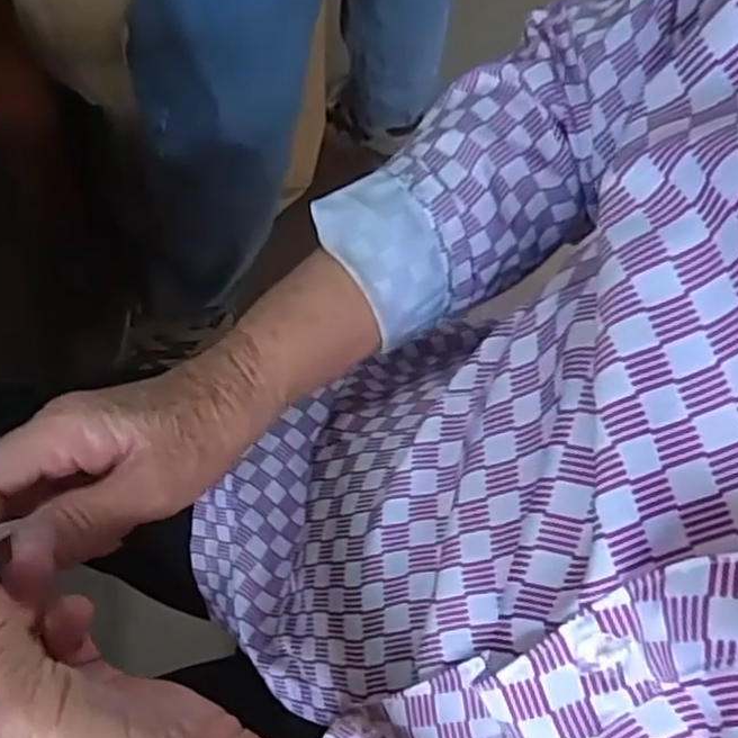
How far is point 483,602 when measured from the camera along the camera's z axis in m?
0.266

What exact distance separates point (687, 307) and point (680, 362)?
0.015 metres

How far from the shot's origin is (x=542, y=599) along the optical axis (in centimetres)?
22.6

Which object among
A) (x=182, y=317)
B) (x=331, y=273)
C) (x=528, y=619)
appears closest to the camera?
(x=528, y=619)

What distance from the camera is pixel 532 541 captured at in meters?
0.236

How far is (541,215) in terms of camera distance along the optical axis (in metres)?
0.389

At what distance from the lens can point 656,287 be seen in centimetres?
23.7

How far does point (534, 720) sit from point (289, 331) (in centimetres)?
18.2

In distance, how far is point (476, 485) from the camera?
11.07 inches

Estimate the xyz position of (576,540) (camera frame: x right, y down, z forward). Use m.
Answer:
(0.057, 0.051, 0.232)

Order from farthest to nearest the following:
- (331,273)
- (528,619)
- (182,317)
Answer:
(182,317)
(331,273)
(528,619)

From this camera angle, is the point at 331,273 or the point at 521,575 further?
the point at 331,273

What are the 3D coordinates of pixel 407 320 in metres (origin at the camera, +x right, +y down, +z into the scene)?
(0.015, -0.019, 0.372)

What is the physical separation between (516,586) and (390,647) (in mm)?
82

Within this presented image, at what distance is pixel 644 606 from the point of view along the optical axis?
20.4 cm

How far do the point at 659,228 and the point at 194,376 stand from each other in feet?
0.561

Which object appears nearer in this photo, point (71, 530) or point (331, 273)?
point (71, 530)

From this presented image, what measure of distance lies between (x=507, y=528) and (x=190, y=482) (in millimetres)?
118

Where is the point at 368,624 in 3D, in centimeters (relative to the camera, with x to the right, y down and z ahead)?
(-0.1, 10.2, 30.1)

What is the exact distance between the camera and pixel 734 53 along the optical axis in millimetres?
242

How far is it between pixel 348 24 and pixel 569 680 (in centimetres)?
88.3

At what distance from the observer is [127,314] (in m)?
0.931
